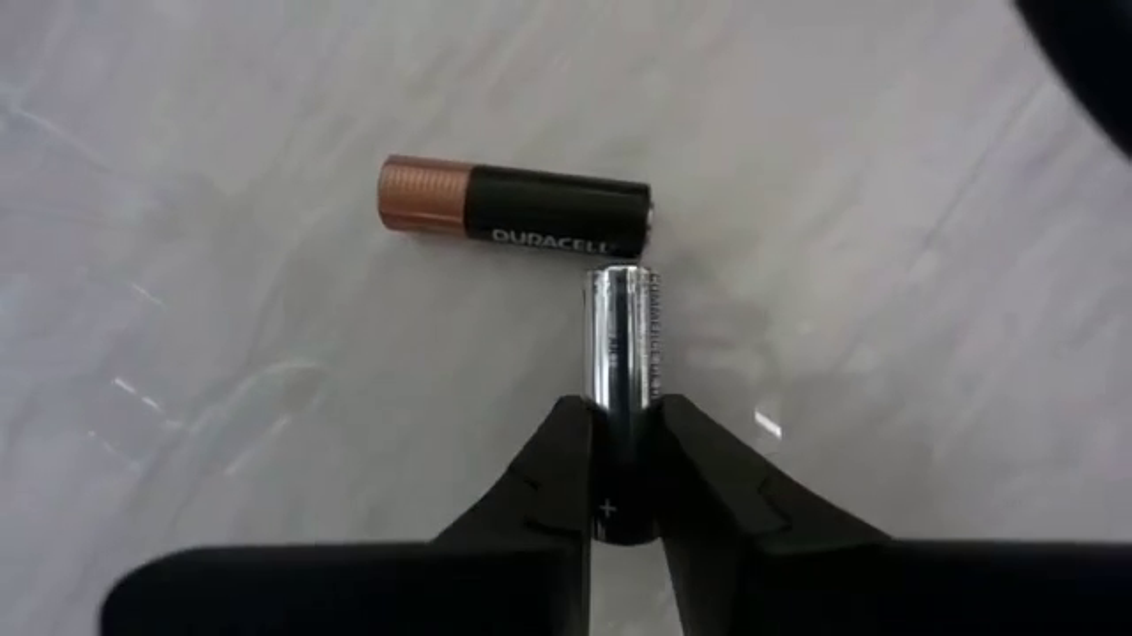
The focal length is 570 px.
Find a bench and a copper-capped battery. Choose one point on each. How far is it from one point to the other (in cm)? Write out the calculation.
Bench: pixel (211, 407), depth ≈ 12.1 cm
Copper-capped battery: pixel (513, 209), depth ≈ 10.6 cm
Difference across the image ≈ 7.7 cm
Depth difference = 12.1 − 10.6 = 1.5 cm
Straight-line distance = √(difference across the image² + depth difference²) = √(7.7² + 1.5²) = 7.8 cm
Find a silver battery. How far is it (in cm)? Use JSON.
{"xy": [623, 327], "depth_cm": 9.8}
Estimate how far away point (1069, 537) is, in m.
0.110
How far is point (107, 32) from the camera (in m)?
0.123
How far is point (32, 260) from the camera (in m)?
0.124
